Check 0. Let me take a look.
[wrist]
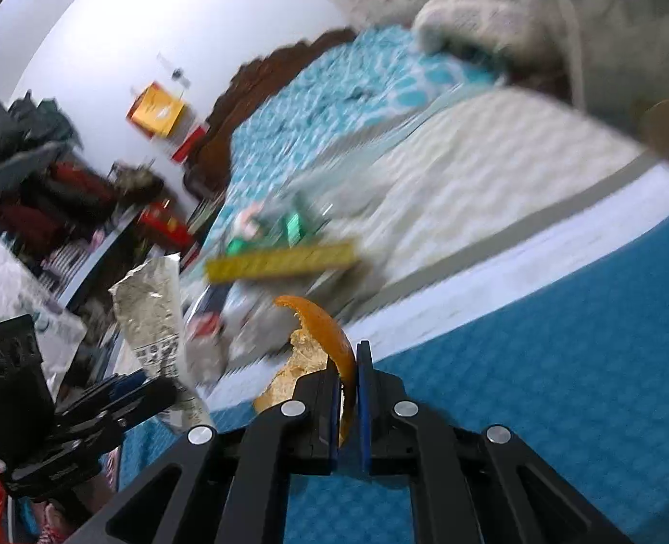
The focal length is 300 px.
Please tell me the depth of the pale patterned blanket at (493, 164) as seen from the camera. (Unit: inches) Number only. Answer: 9.5
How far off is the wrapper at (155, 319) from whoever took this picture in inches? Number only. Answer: 6.0
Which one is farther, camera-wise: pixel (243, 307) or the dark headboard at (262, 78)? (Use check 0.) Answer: dark headboard at (262, 78)
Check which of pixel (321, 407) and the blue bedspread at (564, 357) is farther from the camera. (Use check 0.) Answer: blue bedspread at (564, 357)
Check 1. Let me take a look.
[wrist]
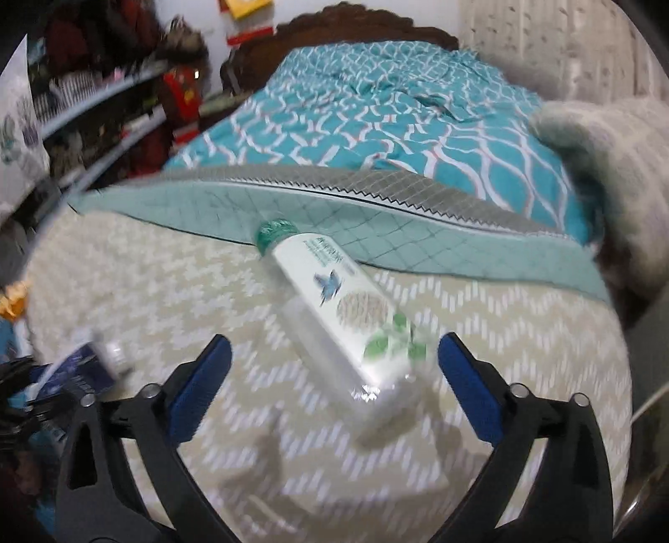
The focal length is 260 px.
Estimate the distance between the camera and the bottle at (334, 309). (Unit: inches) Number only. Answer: 5.2
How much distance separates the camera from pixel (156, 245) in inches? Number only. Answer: 11.2
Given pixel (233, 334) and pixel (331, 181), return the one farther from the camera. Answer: pixel (331, 181)
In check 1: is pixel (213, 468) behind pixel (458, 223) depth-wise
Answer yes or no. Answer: No.
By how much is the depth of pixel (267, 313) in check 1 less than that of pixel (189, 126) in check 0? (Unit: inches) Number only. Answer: 66.9
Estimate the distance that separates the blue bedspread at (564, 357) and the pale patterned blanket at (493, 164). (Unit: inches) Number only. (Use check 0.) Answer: 7.9
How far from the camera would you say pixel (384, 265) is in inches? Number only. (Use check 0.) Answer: 9.7
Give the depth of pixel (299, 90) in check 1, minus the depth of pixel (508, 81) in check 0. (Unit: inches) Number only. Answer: 14.8
